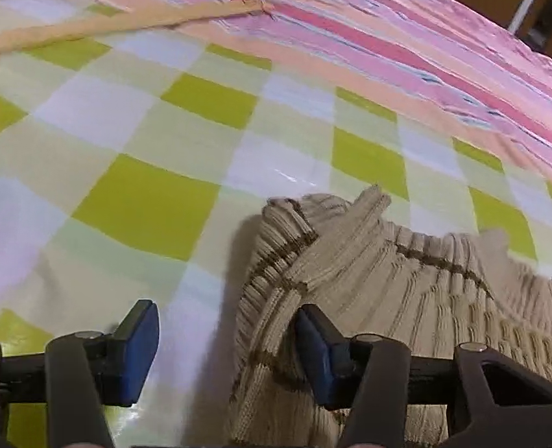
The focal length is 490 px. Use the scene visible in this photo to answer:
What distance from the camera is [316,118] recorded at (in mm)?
332

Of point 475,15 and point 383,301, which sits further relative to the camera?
point 475,15

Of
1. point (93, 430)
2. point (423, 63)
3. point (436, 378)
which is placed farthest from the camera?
point (423, 63)

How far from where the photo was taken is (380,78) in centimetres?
45.2

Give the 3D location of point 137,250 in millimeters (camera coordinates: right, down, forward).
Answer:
(-57, 11, 196)

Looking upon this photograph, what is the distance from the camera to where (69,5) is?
34.8 centimetres

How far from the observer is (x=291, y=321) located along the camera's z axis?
0.544 feet

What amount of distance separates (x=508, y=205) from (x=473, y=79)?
292mm

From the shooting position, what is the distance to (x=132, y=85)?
0.932 ft

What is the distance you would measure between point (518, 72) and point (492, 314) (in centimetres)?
62.3

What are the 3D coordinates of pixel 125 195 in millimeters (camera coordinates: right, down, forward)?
(-69, -13, 215)

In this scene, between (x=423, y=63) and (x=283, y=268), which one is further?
(x=423, y=63)

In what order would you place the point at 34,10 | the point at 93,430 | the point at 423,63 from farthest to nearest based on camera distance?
the point at 423,63 → the point at 34,10 → the point at 93,430

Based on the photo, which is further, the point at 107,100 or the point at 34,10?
the point at 34,10

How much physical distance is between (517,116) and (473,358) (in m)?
0.541

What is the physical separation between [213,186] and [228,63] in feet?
0.519

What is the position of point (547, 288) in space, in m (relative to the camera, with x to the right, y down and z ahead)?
(0.178, 0.043, 0.278)

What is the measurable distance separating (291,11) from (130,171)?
0.376 m

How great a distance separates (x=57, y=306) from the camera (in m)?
0.162

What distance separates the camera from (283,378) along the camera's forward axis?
0.153 meters

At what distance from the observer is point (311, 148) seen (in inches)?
11.76

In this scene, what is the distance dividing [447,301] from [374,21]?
0.487 meters

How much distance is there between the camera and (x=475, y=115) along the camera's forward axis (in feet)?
1.566
